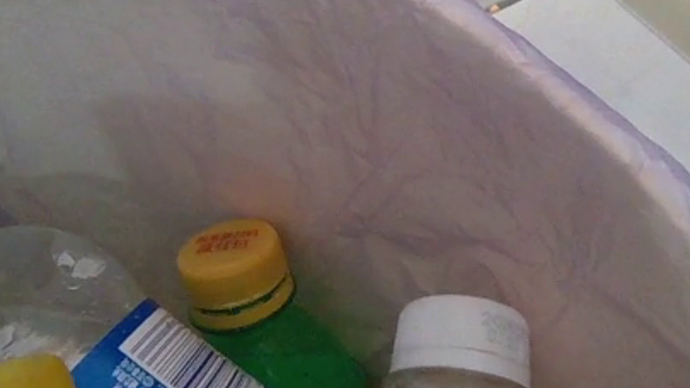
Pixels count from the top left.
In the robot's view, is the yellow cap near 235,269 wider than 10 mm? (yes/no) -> yes
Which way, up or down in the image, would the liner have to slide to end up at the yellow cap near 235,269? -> down
